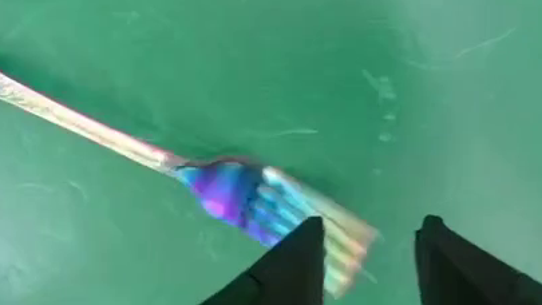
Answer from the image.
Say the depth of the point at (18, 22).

16.3 cm

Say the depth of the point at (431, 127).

14.7 cm

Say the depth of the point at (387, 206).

15.9 cm

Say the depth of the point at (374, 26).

14.1 cm

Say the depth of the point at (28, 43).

16.5 cm

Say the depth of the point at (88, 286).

19.3 cm

